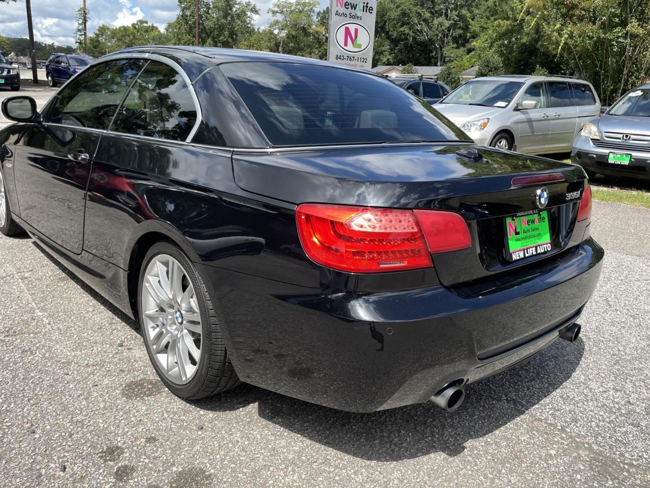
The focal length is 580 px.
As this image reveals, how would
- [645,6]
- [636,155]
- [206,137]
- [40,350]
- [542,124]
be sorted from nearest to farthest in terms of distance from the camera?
[206,137]
[40,350]
[636,155]
[542,124]
[645,6]

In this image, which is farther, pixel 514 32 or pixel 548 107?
pixel 514 32

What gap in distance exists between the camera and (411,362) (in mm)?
2014

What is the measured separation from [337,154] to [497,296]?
33.9 inches

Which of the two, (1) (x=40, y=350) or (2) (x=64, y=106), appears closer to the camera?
(1) (x=40, y=350)

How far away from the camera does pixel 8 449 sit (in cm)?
229

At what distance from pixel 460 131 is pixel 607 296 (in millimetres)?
1915

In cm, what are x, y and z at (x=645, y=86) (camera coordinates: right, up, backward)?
(564, 276, -1004)

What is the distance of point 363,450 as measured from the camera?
7.85 feet

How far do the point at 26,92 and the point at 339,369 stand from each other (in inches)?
1095

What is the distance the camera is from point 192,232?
2360 mm

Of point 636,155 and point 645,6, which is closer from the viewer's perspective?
point 636,155

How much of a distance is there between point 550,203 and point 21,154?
3.58 metres

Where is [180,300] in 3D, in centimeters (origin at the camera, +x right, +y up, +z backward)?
(-64, -25, -258)

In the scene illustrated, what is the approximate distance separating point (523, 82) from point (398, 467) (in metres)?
10.1

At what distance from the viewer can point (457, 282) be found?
6.92ft

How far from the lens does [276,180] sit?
2141 mm

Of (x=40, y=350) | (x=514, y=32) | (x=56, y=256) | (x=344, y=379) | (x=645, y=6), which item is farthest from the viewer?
(x=514, y=32)

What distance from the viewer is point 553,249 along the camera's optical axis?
2.56 metres

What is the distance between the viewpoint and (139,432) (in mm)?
2433

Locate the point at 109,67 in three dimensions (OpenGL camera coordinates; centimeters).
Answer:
(-132, 108, -354)

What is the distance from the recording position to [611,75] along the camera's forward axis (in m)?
17.5

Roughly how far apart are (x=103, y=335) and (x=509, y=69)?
4556 centimetres
